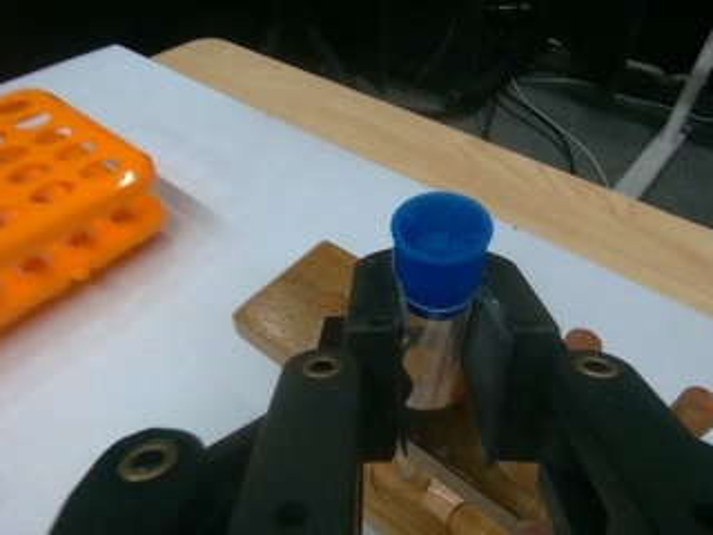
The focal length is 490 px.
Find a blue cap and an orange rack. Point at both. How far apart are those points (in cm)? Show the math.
Blue cap: pixel (440, 226), depth: about 7.2 cm
Orange rack: pixel (34, 201), depth: about 21.3 cm
Offset across the image: about 16.4 cm
Depth offset = 21.3 - 7.2 = 14.1 cm
Total distance = sqrt(offset across the image^2 + depth offset^2) = sqrt(16.4^2 + 14.1^2) = 21.6 cm
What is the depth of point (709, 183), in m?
1.333
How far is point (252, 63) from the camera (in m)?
0.457
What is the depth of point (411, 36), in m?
1.372
